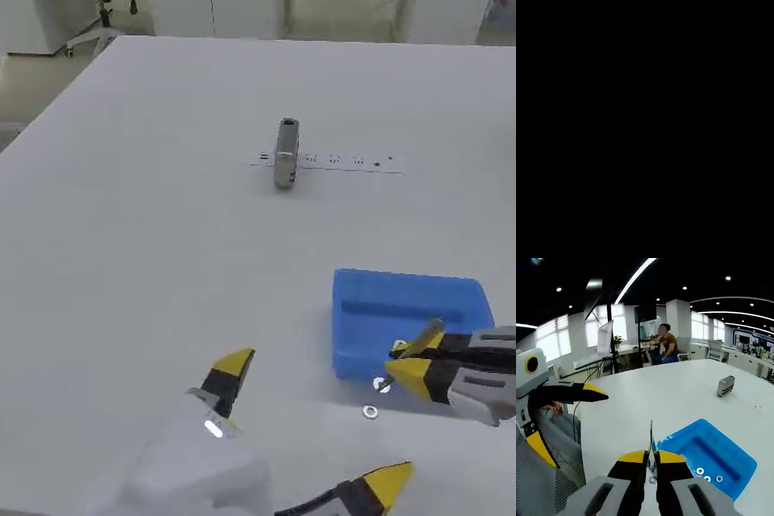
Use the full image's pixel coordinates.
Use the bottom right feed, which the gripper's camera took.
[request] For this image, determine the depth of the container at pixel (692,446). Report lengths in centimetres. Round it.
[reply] ~21 centimetres
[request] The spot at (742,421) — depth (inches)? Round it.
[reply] ~9 inches
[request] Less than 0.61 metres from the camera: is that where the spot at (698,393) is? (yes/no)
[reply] Yes
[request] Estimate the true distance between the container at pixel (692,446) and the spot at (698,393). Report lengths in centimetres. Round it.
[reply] ~26 centimetres
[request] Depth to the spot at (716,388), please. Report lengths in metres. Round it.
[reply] ~0.44 metres
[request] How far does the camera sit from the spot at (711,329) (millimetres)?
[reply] ~4601 millimetres
